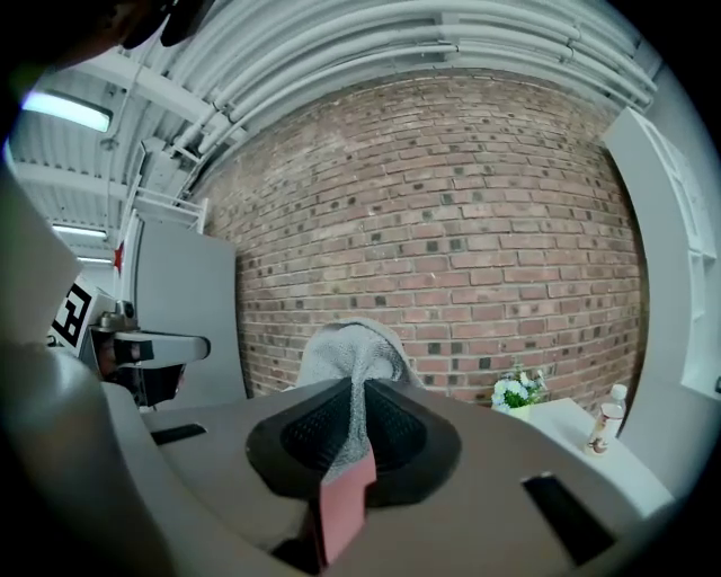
Q1. What's the camera's distance to the bunched grey woven cloth at (347, 344) (cm)?
A1. 11.5 cm

Q2. What's the camera's distance to the point at (305, 241) (cm)?
A2. 71.4 cm

Q3. Depth ordering question: the point at (330, 429) in front of the point at (232, 393) relative to the camera?
A3. yes

Q4. So how far away from us is the point at (347, 196) in this picture (cm)?
A4. 65.2 cm

Q5. what is distance of the point at (510, 230) to the camera
[cm]
A5. 46.0 cm

Q6. Estimate depth: the point at (470, 387). [cm]
A6. 49.6 cm

Q7. What is the distance between the camera and the point at (279, 221) (cm)?
A7. 76.9 cm

